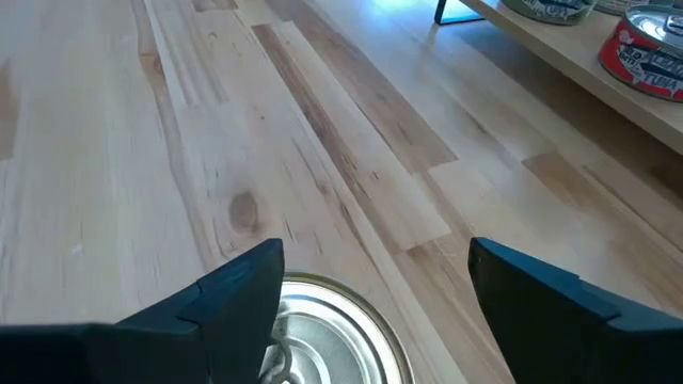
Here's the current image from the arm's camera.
### Quick one: left or right to line the gripper up with the lid near (655, 19)?
right

### For the gripper to line itself up with the can near (641, 52), does it need to move left or right?
right

### What's the vertical direction in the image for the gripper to retreat from the can near (641, 52)?
down

### In the image, which vertical direction moves the gripper toward the lid near (655, 19)?
up

### Would the fingertips stop short of being level with the can near (641, 52) if the gripper moved 3 in the way it points? Reply YES or NO.
YES

